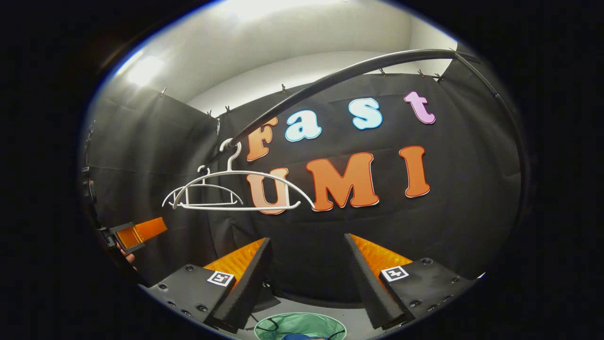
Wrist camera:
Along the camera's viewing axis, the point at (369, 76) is 81.9 cm out.
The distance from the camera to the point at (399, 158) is 67.4 cm.
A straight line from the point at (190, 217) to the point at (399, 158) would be 132.7 cm long.
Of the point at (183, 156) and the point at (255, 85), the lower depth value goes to the point at (183, 156).
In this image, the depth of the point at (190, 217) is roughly 75.5 cm.
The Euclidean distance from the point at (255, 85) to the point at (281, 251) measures 222.2 cm.
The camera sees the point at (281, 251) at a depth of 83.7 cm.
